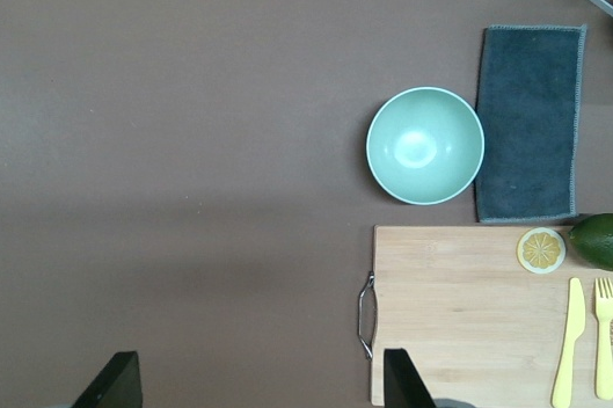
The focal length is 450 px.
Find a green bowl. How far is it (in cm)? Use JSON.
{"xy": [424, 137], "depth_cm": 54.6}
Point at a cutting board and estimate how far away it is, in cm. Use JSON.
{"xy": [479, 321], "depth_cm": 56.6}
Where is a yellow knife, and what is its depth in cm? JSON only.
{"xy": [576, 304], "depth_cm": 55.9}
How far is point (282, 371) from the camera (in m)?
0.591
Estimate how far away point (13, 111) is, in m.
0.573
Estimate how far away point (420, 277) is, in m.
0.564
